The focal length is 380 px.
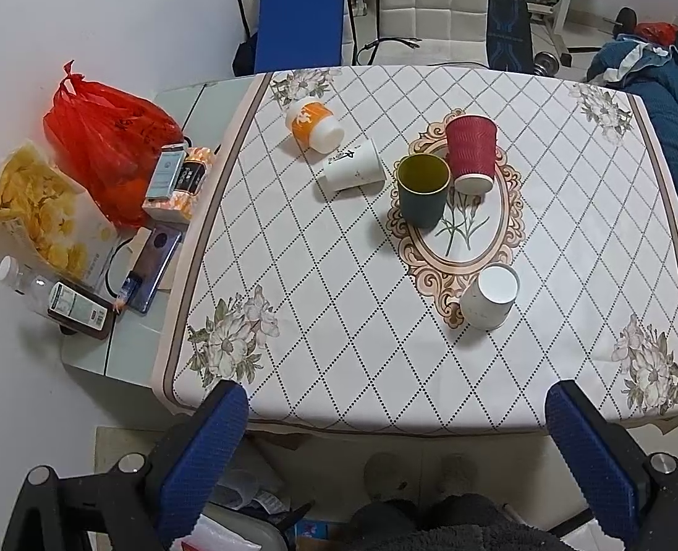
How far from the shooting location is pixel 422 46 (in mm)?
1155

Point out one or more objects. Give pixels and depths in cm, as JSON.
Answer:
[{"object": "orange-and-white cup", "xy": [313, 126], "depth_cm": 58.7}, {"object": "red bag", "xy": [105, 138], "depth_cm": 55.4}, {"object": "white paper cup", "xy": [352, 164], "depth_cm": 55.1}, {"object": "dark green cup", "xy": [423, 191], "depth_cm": 50.6}, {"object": "red ribbed cup", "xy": [473, 154], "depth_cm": 51.7}, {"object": "patterned table", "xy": [330, 287], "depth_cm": 54.3}]

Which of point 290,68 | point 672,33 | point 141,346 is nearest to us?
point 141,346

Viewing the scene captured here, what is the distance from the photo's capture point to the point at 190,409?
539 mm

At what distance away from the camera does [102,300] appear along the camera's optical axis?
1.876ft

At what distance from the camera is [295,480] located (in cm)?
108.0

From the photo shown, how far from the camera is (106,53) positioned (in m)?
0.62

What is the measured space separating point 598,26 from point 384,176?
251.6cm

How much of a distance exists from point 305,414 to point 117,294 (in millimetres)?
416

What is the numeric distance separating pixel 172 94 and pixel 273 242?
0.56 metres

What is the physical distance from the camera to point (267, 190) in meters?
0.63

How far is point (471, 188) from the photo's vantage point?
535 mm

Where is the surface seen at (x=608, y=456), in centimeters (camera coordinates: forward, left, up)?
(6.4, -6.1, -4.3)

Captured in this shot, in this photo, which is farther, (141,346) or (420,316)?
(141,346)

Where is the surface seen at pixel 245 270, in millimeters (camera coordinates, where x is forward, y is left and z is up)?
(579, 147, 7)

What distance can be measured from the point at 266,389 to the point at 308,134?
0.40 meters

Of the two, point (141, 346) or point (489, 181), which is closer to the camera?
point (489, 181)

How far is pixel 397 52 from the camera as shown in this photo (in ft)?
3.81
